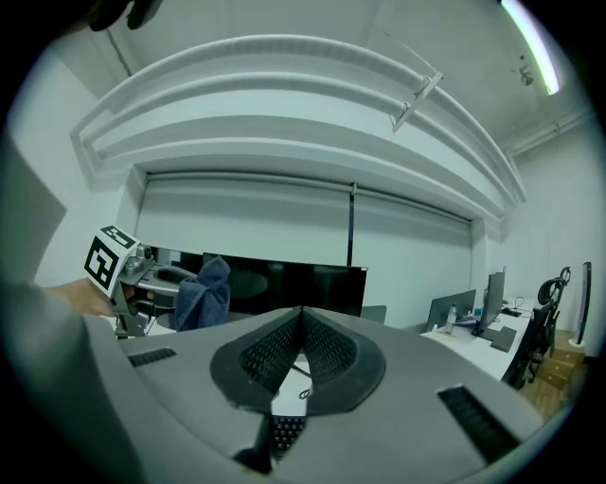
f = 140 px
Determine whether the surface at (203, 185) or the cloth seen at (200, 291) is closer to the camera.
The cloth seen at (200, 291).
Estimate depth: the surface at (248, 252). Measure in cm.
91.2 cm.
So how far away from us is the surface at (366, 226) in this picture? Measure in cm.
101.3 cm.
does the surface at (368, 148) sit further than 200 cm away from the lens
No.
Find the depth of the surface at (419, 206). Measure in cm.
106.3 cm.
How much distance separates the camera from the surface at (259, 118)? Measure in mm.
694 mm.
